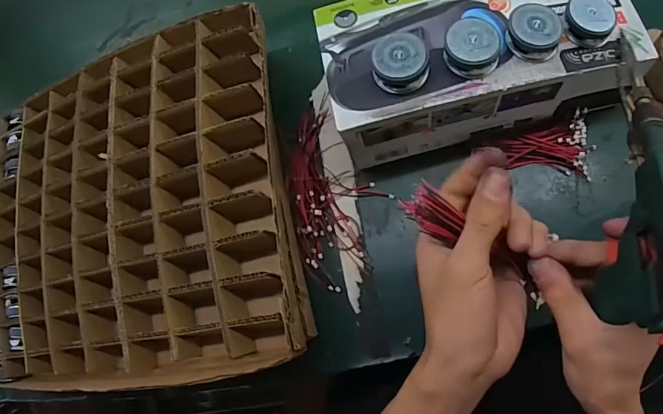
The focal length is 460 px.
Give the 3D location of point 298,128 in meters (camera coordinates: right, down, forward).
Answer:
(-0.036, -0.081, 0.474)

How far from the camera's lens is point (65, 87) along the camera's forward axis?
1.504ft

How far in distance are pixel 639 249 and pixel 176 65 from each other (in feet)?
1.410

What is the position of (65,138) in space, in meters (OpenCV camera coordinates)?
(-0.297, -0.074, 0.440)

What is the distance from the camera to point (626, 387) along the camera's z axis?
0.789ft

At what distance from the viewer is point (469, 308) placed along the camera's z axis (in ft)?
0.844

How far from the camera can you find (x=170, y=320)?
0.368 meters

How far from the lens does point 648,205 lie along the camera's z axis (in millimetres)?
201

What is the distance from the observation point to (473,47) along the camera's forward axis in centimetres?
31.9

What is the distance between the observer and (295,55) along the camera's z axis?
1.639 feet

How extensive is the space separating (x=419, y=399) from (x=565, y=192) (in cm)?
26.0

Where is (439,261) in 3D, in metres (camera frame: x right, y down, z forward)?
(0.066, 0.034, 0.277)

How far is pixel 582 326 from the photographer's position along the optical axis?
0.247 meters

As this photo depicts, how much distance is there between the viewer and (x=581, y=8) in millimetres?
308
